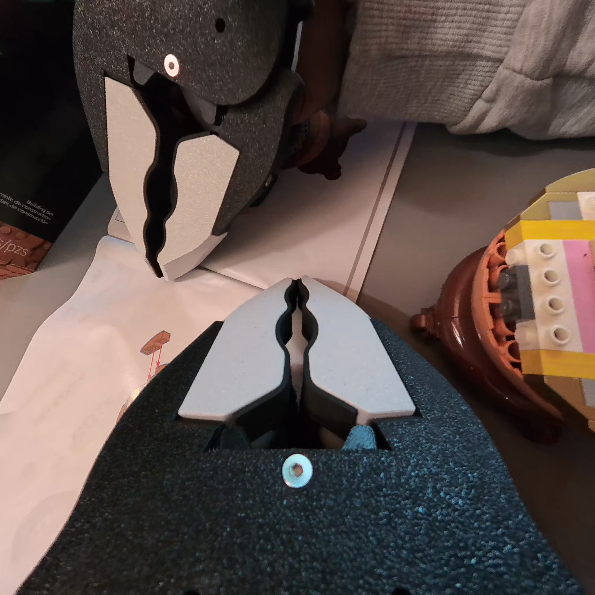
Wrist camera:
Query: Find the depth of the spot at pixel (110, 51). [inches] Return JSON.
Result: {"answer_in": 3.8}
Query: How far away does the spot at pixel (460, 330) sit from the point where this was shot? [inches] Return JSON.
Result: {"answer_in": 4.1}
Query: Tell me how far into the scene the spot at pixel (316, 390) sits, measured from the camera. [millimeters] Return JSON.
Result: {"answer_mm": 70}
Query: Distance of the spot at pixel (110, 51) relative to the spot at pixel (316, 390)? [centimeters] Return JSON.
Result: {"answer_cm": 14.5}
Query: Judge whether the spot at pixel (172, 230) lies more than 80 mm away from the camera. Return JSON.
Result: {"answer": true}
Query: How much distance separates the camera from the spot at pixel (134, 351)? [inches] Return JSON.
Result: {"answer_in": 5.9}
